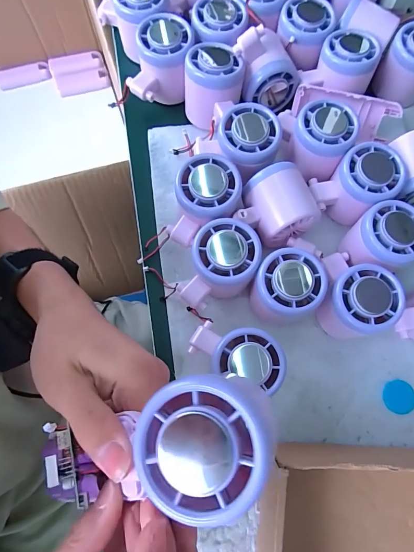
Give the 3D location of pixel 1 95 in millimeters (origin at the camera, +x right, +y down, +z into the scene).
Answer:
(-419, -361, 739)

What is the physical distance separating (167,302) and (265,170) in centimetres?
14.4

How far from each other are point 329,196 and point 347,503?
0.858 feet

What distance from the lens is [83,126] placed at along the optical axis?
771 millimetres

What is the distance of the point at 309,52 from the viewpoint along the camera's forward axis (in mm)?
352

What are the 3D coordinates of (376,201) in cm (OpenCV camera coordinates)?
(14.3, -6.0, 28.1)

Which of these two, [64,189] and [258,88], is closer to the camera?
[258,88]

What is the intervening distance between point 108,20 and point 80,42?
404 mm

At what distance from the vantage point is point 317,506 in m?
0.245

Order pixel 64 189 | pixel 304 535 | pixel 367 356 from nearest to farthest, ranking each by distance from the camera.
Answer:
pixel 304 535
pixel 367 356
pixel 64 189

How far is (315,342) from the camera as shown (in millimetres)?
292

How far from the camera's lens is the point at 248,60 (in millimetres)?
334

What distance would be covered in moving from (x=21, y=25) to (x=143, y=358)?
771 millimetres

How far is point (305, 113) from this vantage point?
31.0cm

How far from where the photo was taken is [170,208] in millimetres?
332

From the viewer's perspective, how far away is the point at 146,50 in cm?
33.5

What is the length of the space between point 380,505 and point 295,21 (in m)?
0.453

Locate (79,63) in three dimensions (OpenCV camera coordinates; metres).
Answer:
(-0.258, -0.426, 0.739)

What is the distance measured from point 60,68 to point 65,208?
428 millimetres

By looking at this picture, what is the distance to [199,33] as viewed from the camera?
0.343 meters

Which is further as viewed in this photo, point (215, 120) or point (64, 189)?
point (64, 189)

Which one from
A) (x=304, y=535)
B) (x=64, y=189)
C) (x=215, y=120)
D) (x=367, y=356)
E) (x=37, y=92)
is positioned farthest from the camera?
(x=37, y=92)

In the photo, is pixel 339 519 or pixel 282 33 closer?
pixel 339 519
